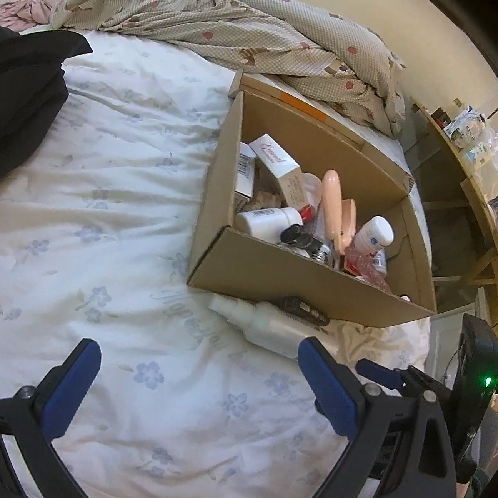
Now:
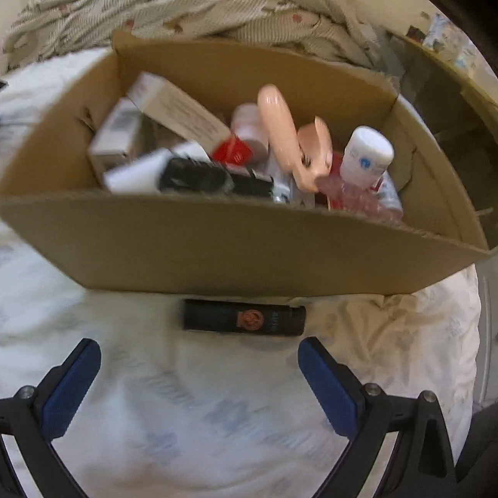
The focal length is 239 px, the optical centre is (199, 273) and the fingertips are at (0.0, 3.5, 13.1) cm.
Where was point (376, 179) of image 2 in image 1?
[375, 251]
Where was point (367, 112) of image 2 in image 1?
[383, 199]
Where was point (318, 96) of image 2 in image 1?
[356, 181]
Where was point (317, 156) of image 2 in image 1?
[347, 230]
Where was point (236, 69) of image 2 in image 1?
[316, 148]
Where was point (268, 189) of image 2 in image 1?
[318, 247]
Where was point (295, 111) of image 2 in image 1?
[342, 192]
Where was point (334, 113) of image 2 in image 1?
[361, 194]
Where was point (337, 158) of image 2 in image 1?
[356, 230]
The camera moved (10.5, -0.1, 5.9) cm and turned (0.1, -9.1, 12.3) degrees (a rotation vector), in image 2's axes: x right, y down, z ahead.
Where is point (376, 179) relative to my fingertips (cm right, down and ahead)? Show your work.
In image 1: (375, 251)
Lens distortion: too large to triangulate
Estimated depth ≈ 14.8 cm
Right of the camera ≈ 14.8 cm
Down from the camera ≈ -7.8 cm
From the fingertips = (right, down, depth) − fingertips = (14.8, -7.8, 14.8) − (0.0, 3.5, 13.1) = (14.8, -11.3, 1.7) cm
Would the fingertips close on that exact spot? no
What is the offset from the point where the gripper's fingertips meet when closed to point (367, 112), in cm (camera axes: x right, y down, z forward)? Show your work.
In image 1: (383, 199)
Lens distortion: too large to triangulate
Estimated depth ≈ 15.3 cm
Right of the camera ≈ 16.8 cm
Down from the camera ≈ -16.1 cm
From the fingertips = (right, down, depth) − fingertips = (16.8, -16.1, 15.3) − (0.0, 3.5, 13.1) = (16.8, -19.6, 2.2) cm
Would the fingertips close on that exact spot? no
